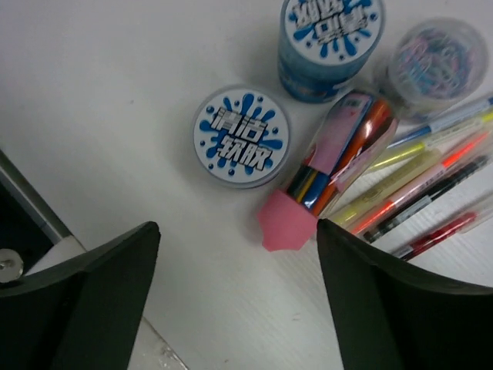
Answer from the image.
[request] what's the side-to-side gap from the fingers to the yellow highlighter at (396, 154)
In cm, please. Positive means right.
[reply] +12.2
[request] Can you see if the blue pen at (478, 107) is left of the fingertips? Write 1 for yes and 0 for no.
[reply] 0
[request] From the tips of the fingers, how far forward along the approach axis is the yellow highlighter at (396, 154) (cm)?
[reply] 9.1
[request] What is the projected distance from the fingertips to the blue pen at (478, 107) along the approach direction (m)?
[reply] 0.116
